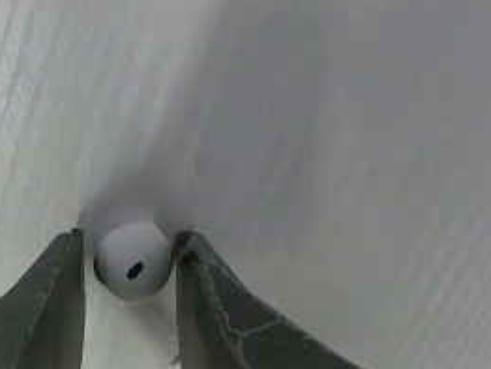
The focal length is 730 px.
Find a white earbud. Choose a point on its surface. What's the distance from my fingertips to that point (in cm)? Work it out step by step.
Where the fingertips would meet: at (129, 246), depth ≈ 14.9 cm
White earbud: at (132, 263), depth ≈ 14.6 cm
Forward = object depth - fingertip depth = 14.6 - 14.9 = -0.3 cm
Right of the fingertips ≈ 0.1 cm
Down from the fingertips ≈ 0.3 cm
Distance = √(forward² + right² + down²) = √((-0.3)² + 0.1² + 0.3²) = 0.4 cm
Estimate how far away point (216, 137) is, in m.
0.144
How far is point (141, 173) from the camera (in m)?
0.148
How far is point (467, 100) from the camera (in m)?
0.137
